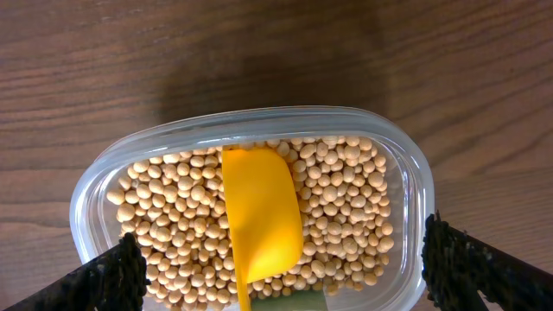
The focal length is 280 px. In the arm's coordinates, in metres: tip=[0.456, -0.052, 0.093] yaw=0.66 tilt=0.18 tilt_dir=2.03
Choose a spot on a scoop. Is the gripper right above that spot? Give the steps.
Scoop: at (260, 193)
Where the gripper would land: (271, 209)
Error right in the picture ≈ -0.004 m
Error up in the picture ≈ 0.007 m
Picture right, in the arm's axes = (cos(yaw), sin(yaw)) = (cos(0.66), sin(0.66)) = (0.790, 0.613)
Picture up, in the arm's axes = (-sin(yaw), cos(yaw)) = (-0.613, 0.790)
Move = error right * picture right + error up * picture up = -0.004 * (0.790, 0.613) + 0.007 * (-0.613, 0.790) = (-0.007, 0.003) m
New position = tip + move = (0.456, -0.052) + (-0.007, 0.003) = (0.449, -0.049) m
Length of the move = sqrt((-0.007)^2 + 0.003^2) = 0.008 m
Lined up (within 0.02 m)? 0.008 < 0.02, so yes
